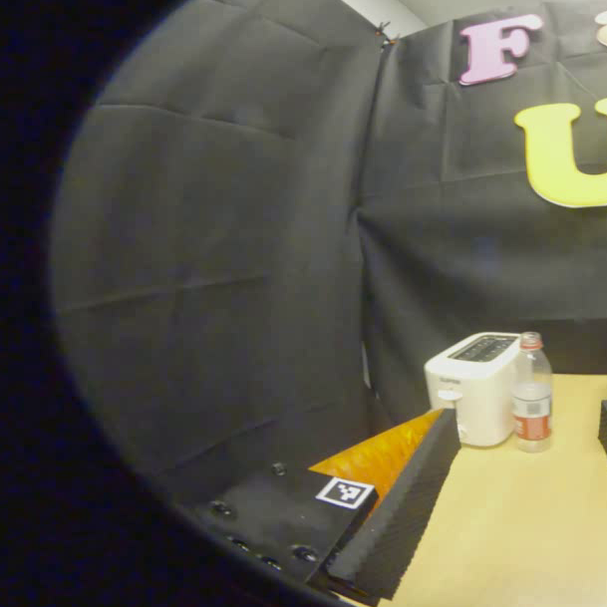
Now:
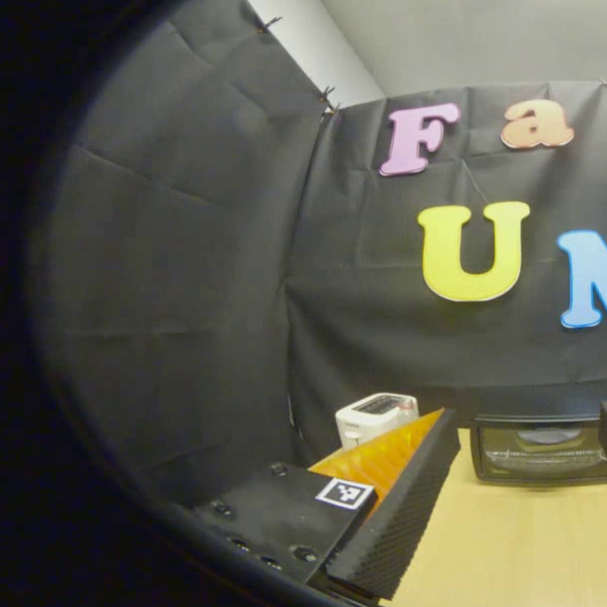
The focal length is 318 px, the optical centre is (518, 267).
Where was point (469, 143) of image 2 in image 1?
[561, 47]
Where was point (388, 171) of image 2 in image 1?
[470, 80]
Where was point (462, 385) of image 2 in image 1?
[583, 317]
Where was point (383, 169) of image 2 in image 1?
[464, 79]
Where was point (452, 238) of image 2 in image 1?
[560, 137]
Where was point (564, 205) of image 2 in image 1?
out of view
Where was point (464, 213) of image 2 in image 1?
[572, 110]
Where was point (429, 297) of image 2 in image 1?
[538, 207]
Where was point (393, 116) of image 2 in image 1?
[465, 32]
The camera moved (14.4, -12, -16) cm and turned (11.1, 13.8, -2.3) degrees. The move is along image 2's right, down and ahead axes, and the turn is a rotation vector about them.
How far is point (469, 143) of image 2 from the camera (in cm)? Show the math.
Match in image 1: (561, 47)
Lens distortion: too large to triangulate
Depth ≈ 113.2 cm
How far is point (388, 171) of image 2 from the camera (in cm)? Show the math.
Match in image 1: (470, 80)
Lens distortion: too large to triangulate
Depth ≈ 111.4 cm
